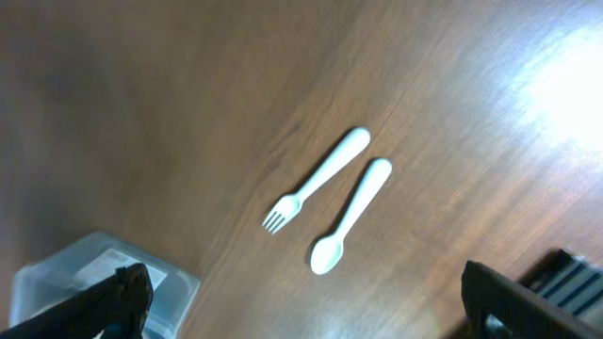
How far must the fingertips go to be at the fork @ (x=316, y=179)? Tell me briefly. Roughly 0.237 m.
